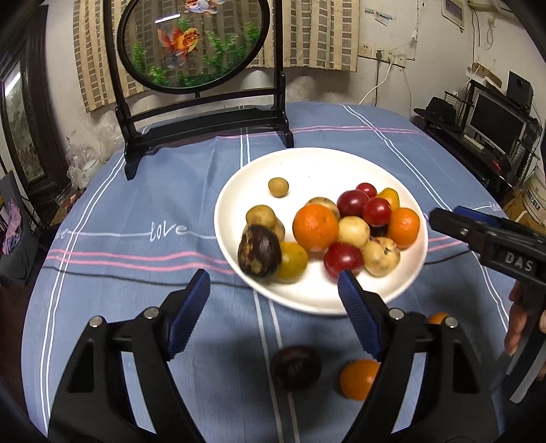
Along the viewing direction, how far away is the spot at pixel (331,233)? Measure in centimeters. Around 18.5 centimetres.
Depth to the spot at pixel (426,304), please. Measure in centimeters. Around 16.8 centimetres.
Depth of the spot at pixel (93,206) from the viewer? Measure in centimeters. Around 28.3 centimetres.
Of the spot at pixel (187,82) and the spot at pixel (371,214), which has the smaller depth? The spot at pixel (371,214).
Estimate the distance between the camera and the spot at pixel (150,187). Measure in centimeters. Around 31.8 centimetres.
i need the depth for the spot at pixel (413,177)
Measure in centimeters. Around 31.4 centimetres.
